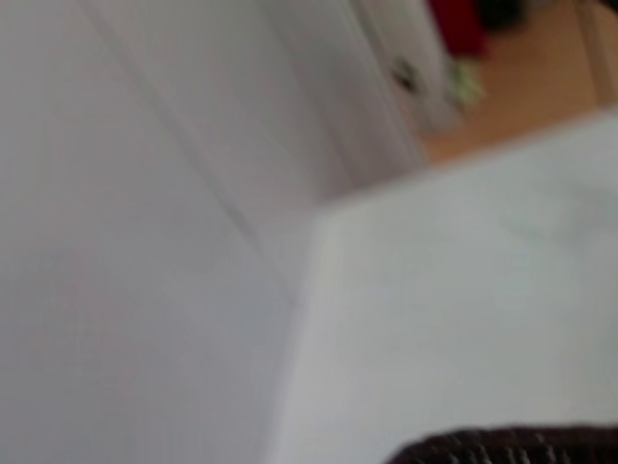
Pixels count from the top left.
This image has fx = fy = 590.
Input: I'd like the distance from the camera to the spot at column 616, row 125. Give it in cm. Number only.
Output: 67.8
